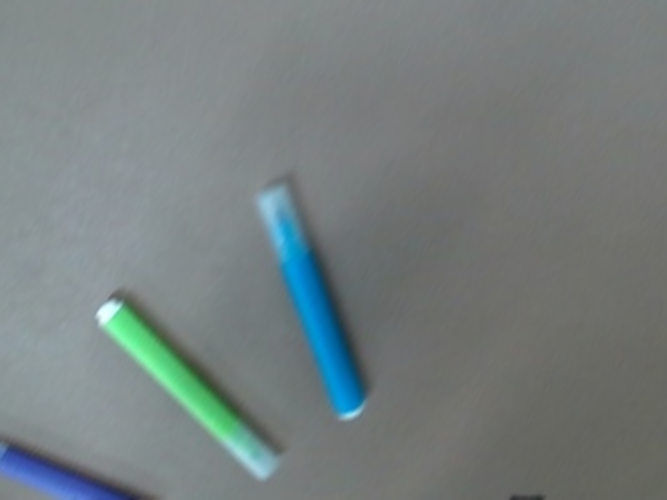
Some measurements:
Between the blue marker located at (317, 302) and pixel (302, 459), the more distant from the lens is pixel (302, 459).
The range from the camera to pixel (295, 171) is 34.4 cm.
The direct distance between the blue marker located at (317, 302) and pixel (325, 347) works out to 2.5 cm.
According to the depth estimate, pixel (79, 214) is 36.4 cm from the camera.
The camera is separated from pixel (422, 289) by 36.5 cm.
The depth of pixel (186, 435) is 41.8 cm.
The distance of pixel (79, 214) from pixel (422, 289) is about 17.6 cm.
